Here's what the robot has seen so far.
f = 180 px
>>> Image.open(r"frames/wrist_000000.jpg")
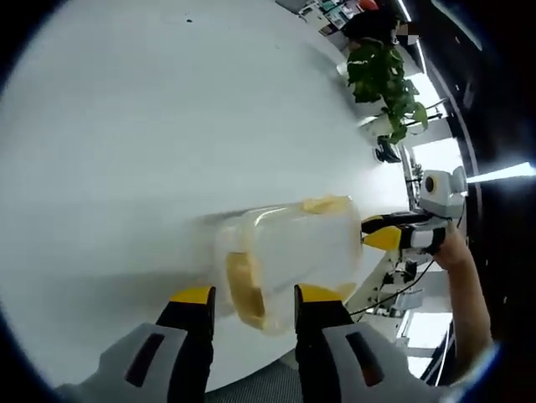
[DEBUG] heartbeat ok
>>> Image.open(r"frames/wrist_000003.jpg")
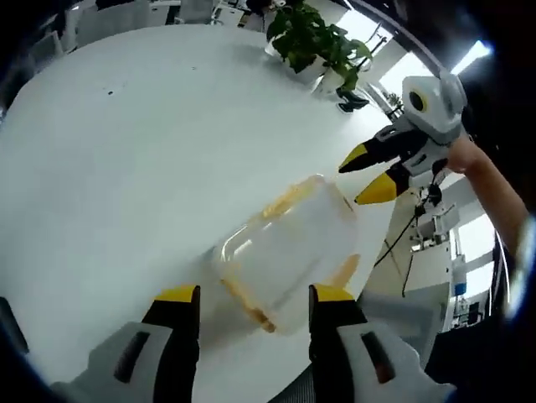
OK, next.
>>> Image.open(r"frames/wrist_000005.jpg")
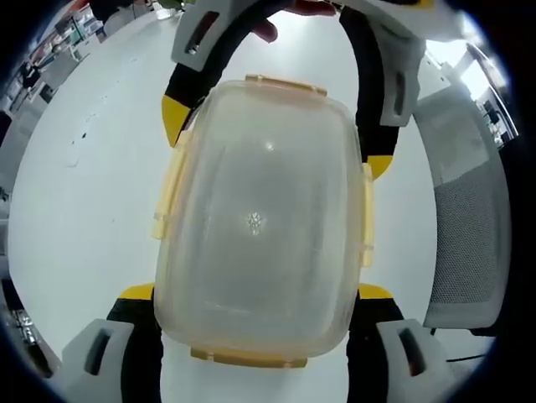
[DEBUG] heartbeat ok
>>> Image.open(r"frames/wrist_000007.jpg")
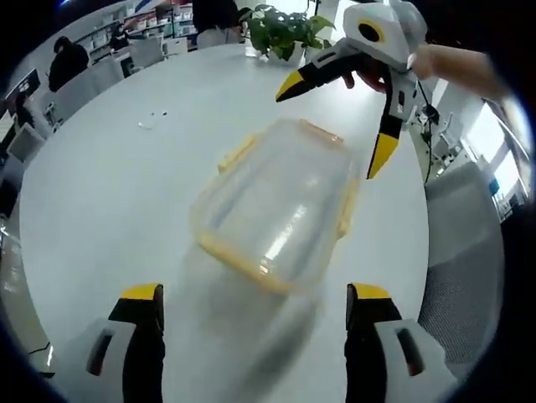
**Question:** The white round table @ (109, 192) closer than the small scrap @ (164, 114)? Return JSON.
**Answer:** {"answer": true}

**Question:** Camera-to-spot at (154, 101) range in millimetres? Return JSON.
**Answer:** {"answer_mm": 343}

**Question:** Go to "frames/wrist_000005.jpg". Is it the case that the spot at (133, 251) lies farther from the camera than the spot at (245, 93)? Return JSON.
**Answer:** {"answer": true}

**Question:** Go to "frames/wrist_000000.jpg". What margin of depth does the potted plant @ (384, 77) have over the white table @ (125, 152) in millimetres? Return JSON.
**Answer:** {"answer_mm": 202}

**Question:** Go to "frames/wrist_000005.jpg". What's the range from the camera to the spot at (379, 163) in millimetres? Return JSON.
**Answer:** {"answer_mm": 100}

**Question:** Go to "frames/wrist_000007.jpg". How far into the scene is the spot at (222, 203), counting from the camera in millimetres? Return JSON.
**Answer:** {"answer_mm": 213}

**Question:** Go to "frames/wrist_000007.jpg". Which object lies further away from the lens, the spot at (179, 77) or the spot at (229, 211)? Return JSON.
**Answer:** {"answer": "spot at (179, 77)"}

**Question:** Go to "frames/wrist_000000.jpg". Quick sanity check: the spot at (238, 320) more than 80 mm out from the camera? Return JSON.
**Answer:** {"answer": true}

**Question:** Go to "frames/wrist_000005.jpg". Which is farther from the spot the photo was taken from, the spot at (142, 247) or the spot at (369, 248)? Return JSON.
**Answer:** {"answer": "spot at (142, 247)"}

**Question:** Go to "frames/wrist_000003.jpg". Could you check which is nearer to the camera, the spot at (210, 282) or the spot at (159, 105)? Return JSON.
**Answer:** {"answer": "spot at (210, 282)"}

